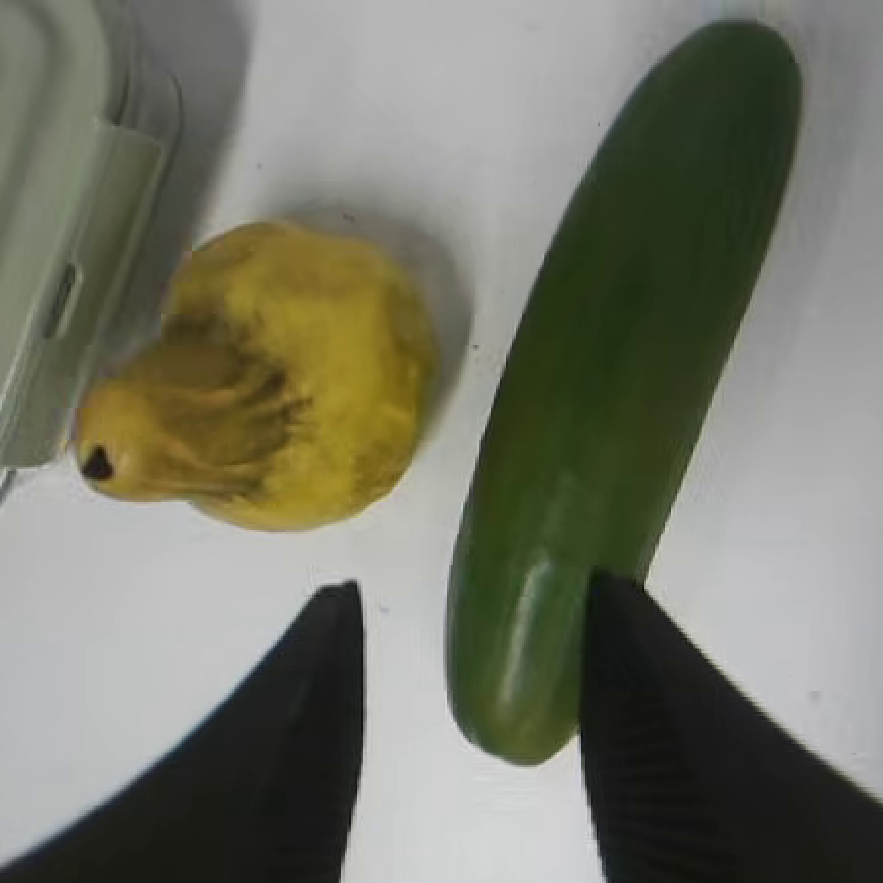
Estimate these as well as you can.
(1) How far laterally do the gripper fingers have to travel to be aligned with the pear near x=261, y=379? (in cm)
Solution: 4.1 centimetres left
(2) The cucumber near x=613, y=375 sideways from the fingers: how far? (in cm)
Solution: 3.3 centimetres right
(3) How far is the pear near x=261, y=379 beyond where the jaws currently end, along the gripper axis? (in cm)
Solution: 8.7 centimetres
(4) 20 centimetres forward along the gripper axis — would that still leave it short of the cucumber near x=613, y=375?
Solution: nope
